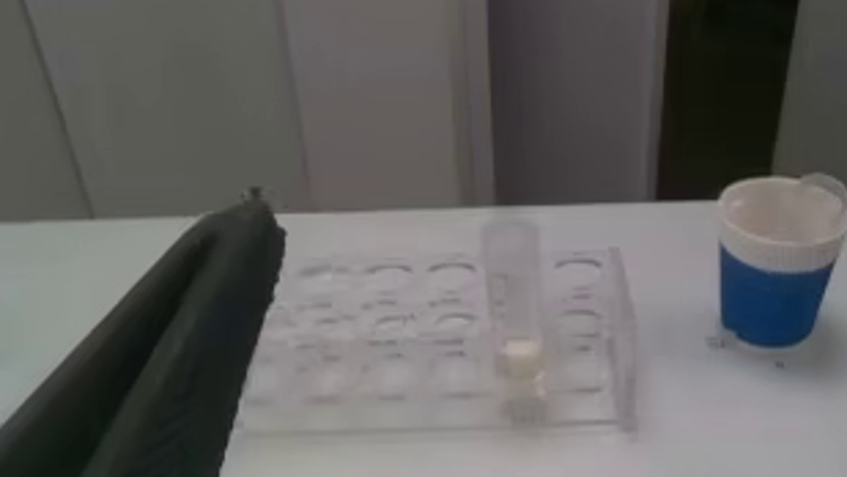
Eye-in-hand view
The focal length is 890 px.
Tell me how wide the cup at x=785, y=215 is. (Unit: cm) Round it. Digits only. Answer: 6
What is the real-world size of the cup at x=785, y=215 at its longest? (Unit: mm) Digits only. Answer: 102
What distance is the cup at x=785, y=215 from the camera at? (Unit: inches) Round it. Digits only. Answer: 21
